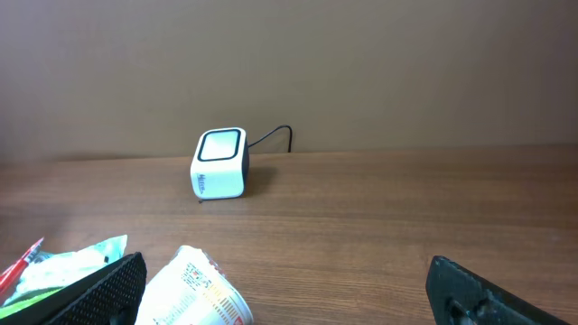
- side shift to align with the white barcode scanner at pixel <219, 166>: 4.4in to the left
- fingertips to the white barcode scanner at pixel <219, 166> along approach axis: 14.4in
